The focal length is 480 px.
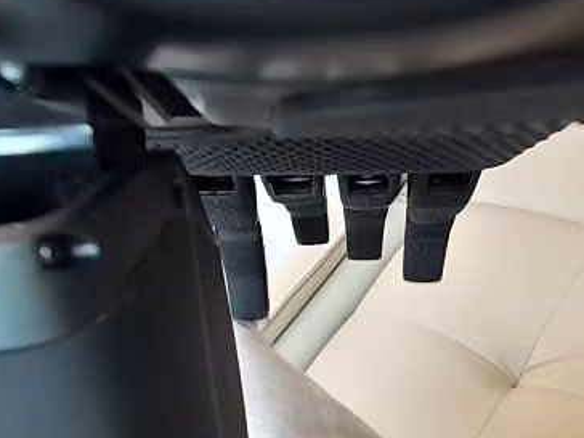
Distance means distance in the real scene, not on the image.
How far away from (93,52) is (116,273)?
0.022 meters

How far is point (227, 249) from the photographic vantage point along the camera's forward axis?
12.1 centimetres

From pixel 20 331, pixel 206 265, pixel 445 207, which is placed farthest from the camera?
pixel 445 207

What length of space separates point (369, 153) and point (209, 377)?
44 millimetres

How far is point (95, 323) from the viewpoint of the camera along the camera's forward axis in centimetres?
4.5

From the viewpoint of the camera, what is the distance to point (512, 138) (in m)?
0.073

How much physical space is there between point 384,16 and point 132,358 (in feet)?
0.136

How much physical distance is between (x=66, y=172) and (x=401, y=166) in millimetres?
53

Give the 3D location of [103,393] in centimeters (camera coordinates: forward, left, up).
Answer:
(4.6, 1.9, -1.7)

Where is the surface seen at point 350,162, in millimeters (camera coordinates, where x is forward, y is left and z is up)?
(84, -10, 9)

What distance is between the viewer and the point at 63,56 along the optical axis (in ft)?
0.172

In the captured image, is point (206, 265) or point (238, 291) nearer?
point (206, 265)

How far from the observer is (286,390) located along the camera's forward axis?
121 millimetres

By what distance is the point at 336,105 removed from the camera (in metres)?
0.058

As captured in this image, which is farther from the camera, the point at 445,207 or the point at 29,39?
the point at 445,207

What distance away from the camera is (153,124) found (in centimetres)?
7.1

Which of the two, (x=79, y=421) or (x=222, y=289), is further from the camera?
(x=222, y=289)

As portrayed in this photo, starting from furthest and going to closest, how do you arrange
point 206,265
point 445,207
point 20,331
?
point 445,207 → point 206,265 → point 20,331

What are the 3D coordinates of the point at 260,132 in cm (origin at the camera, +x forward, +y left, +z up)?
(7.5, 0.5, 1.3)

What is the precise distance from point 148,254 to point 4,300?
0.048 feet

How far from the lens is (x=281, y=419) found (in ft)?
0.364

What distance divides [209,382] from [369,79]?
4.1 centimetres

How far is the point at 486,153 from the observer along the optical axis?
7.8cm
